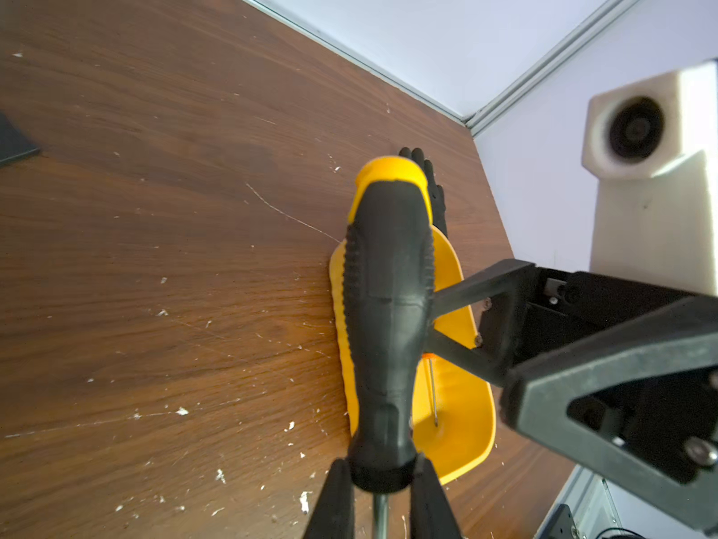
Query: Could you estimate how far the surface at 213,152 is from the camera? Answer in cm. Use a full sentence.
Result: The distance from the camera to the surface at 213,152 is 30.0 cm.
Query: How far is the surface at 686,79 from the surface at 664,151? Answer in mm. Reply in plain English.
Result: Straight-line distance, the surface at 686,79 to the surface at 664,151: 21 mm.
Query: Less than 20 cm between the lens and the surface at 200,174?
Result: nope
